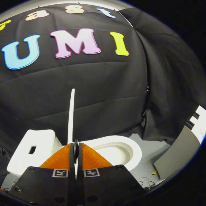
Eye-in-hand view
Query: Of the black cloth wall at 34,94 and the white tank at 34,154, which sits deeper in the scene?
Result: The black cloth wall.
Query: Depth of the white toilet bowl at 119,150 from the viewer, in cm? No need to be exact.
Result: 61 cm.
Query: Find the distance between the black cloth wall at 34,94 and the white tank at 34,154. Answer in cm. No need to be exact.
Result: 49 cm.
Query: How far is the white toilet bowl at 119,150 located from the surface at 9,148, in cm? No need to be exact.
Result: 110 cm.
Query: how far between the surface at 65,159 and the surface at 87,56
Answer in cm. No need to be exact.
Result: 75 cm.
